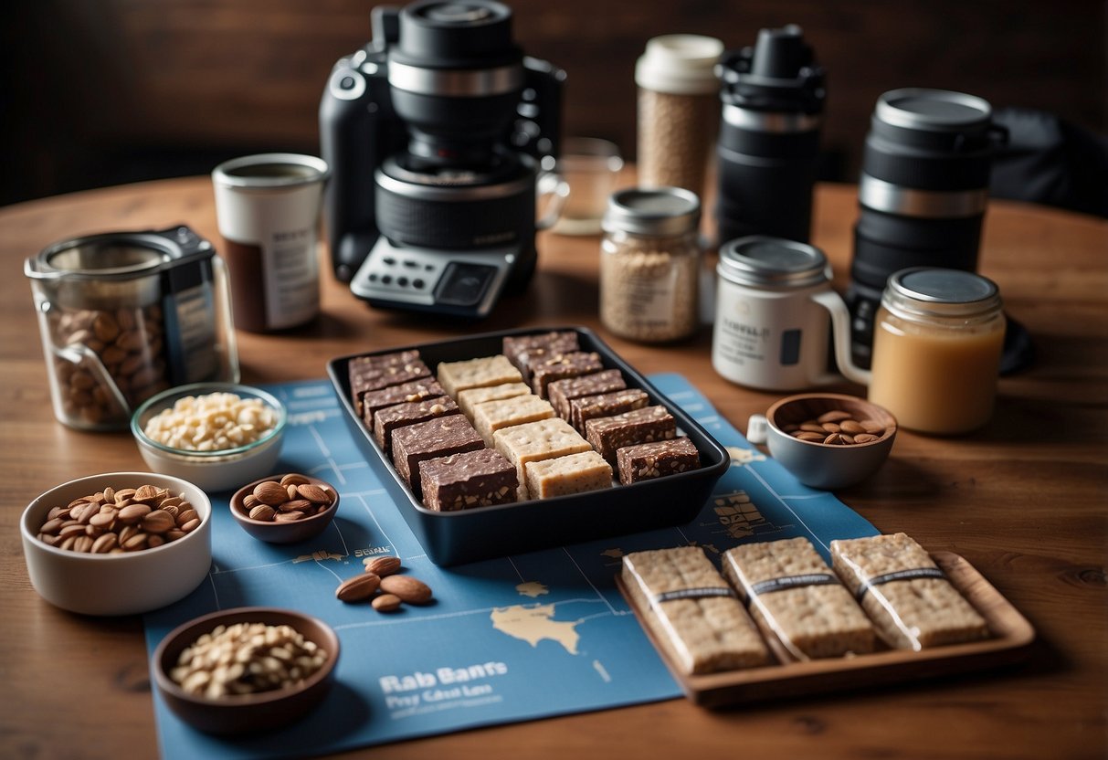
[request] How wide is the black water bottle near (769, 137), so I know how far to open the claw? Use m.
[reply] 0.09
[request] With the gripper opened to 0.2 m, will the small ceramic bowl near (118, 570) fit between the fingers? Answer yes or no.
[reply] yes
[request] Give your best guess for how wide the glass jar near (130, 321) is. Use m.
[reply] 0.13
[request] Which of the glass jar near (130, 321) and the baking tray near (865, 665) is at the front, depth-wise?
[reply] baking tray
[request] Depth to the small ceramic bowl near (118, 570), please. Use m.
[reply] 1.15
